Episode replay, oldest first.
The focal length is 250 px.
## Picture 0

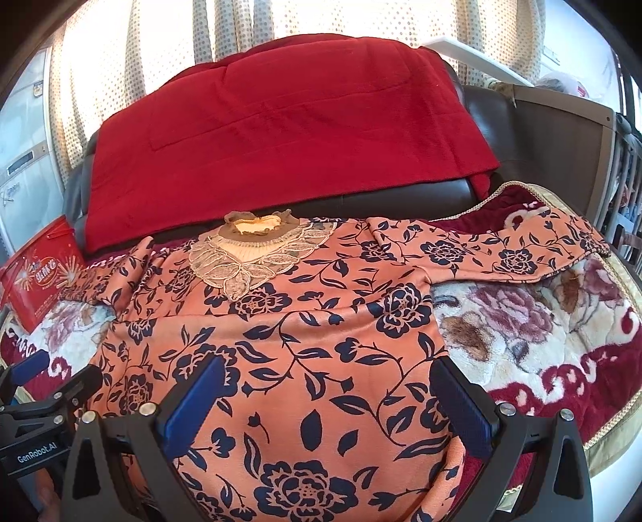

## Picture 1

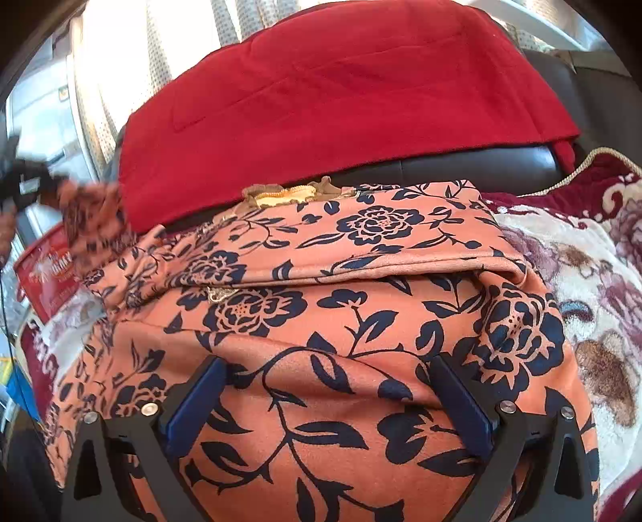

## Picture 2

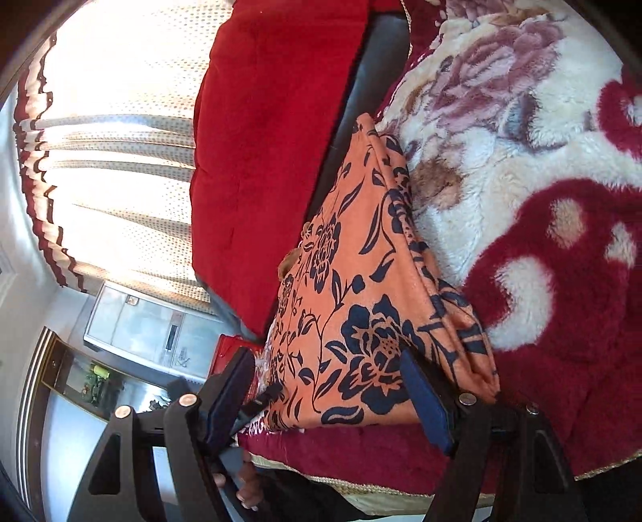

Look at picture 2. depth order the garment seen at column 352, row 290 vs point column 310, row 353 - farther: Point column 310, row 353
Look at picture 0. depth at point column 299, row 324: 0.203 metres
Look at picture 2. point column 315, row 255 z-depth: 0.259 metres
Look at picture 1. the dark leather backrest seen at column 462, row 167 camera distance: 0.299 metres
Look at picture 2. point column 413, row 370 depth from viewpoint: 0.091 metres
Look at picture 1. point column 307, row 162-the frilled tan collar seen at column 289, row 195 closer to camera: The frilled tan collar seen at column 289, row 195
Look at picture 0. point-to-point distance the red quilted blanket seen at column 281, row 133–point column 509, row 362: 0.563 metres
